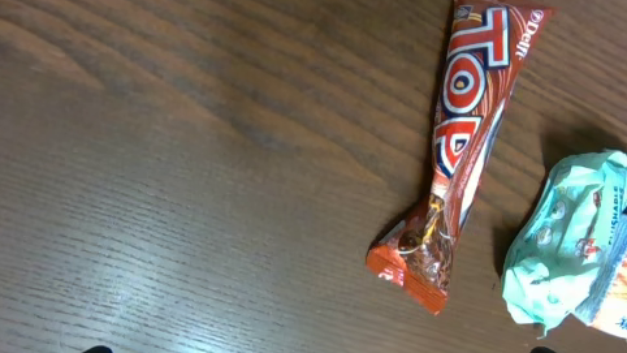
Q: Which way, left or right, should you tell someone standing in front of the camera and facing it to turn so the orange packet at x=498, y=24 is straight ahead? Return JSON.
A: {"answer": "left"}
Q: If you cut the photo in half but wanted to keep the teal packet at x=556, y=257, which half would you keep, right or left? Return JSON.
A: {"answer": "right"}
